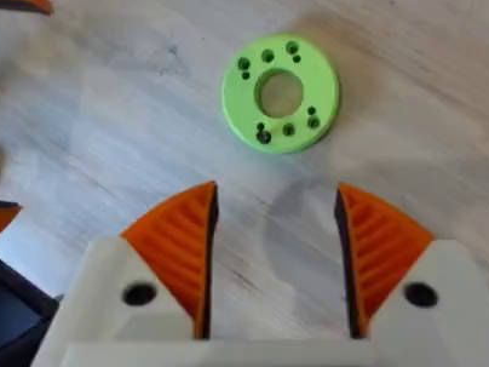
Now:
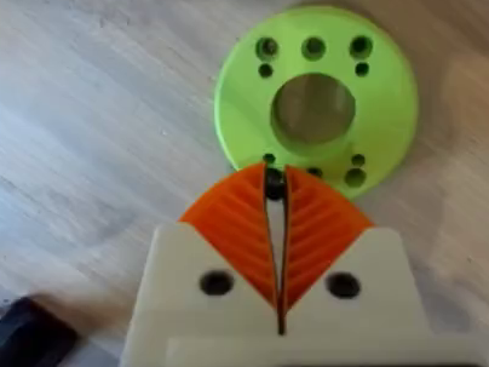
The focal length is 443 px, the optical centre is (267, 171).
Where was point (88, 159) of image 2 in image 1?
[149, 158]
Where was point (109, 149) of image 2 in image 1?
[162, 149]
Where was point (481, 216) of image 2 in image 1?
[401, 162]
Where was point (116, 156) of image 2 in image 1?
[167, 154]
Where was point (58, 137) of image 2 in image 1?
[131, 146]
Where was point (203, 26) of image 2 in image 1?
[217, 67]
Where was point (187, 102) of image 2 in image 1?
[209, 113]
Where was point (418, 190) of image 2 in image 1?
[357, 150]
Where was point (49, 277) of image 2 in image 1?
hidden
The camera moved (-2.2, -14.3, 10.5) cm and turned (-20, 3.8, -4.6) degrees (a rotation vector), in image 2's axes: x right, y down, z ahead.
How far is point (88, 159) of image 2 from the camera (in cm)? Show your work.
In image 1: (149, 158)
Lens distortion: small
Without the rotation = (149, 158) rotated by (20, -3.8, 4.6) degrees = (114, -19)
Parallax in y = -19 − 159 = -178 px
Pixels from centre = -19 − 171 = -190 px
Depth = (focal length × move down − pixels from centre × move ahead) ÷ parallax = (443 × (-14.3) − (-190) × 10.5) ÷ (-178) = (-6334.9 − (-1995)) ÷ (-178) = -4339.9 ÷ (-178) = 24.4 cm
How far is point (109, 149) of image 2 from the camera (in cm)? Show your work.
In image 1: (162, 149)
Lens distortion: small
Without the rotation = (162, 149) rotated by (20, -3.8, 4.6) degrees = (128, -29)
Parallax in y = -29 − 149 = -178 px
Pixels from centre = -29 − 171 = -200 px
Depth = (focal length × move down − pixels from centre × move ahead) ÷ parallax = (443 × (-14.3) − (-200) × 10.5) ÷ (-178) = (-6334.9 − (-2100)) ÷ (-178) = -4234.9 ÷ (-178) = 23.8 cm
